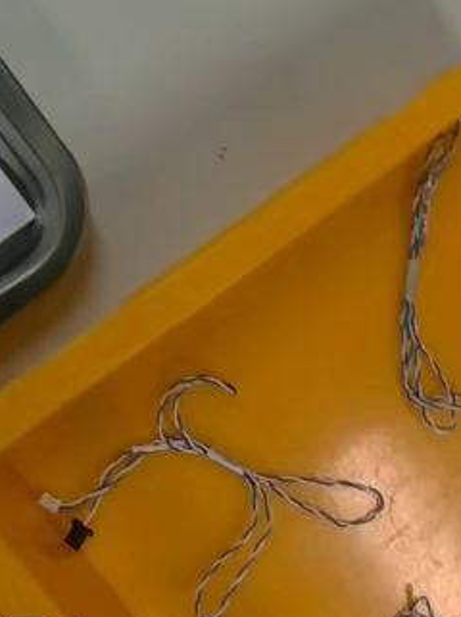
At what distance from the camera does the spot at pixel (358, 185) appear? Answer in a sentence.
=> The distance between the lens and the spot at pixel (358, 185) is 27.9 centimeters.
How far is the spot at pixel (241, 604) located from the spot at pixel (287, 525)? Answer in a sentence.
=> distance from the spot at pixel (241, 604) to the spot at pixel (287, 525) is roughly 4.1 centimeters
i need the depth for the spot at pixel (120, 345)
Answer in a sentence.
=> The distance from the camera to the spot at pixel (120, 345) is 26.2 centimeters.
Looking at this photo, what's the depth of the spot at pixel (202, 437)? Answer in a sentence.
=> The spot at pixel (202, 437) is at a depth of 33.7 centimeters.
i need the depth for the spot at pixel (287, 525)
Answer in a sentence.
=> By my estimate, the spot at pixel (287, 525) is 35.0 centimeters from the camera.
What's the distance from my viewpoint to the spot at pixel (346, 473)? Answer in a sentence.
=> The distance between the camera and the spot at pixel (346, 473) comes out to 35.6 centimeters.
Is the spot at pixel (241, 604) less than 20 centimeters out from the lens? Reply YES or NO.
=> NO
